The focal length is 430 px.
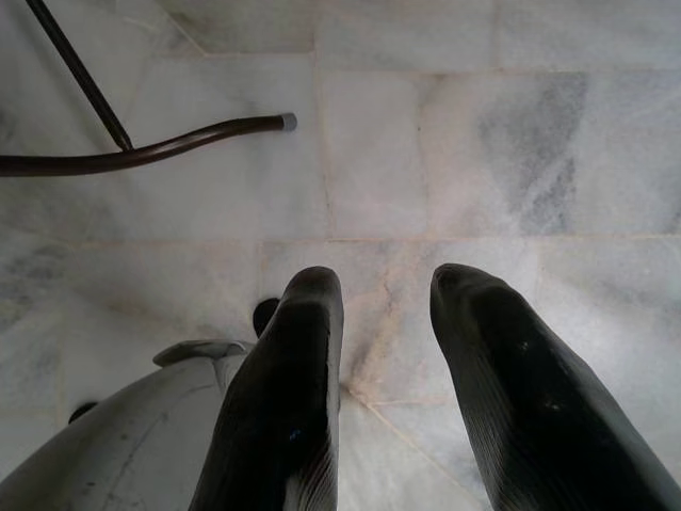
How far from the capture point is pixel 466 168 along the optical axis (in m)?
0.673

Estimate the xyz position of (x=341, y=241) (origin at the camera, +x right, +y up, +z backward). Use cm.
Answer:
(0.1, 2.2, -67.3)

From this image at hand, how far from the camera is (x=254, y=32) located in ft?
2.316

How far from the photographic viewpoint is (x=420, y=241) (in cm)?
66.9

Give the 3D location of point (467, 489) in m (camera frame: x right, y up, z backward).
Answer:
(0.190, -0.350, -0.644)

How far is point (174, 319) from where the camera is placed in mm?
678

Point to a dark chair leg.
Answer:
(138, 148)

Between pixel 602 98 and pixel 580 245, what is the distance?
0.781 ft

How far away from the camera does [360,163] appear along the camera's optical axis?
2.234 feet

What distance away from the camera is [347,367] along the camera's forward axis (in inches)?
26.04

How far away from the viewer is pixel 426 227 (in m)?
0.670

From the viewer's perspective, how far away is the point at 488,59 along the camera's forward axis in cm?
68.3

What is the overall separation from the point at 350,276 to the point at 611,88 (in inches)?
20.13

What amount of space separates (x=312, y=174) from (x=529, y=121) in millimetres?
354

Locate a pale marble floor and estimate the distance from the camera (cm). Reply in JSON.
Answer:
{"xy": [480, 128], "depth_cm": 67.6}

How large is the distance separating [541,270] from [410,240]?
207 mm
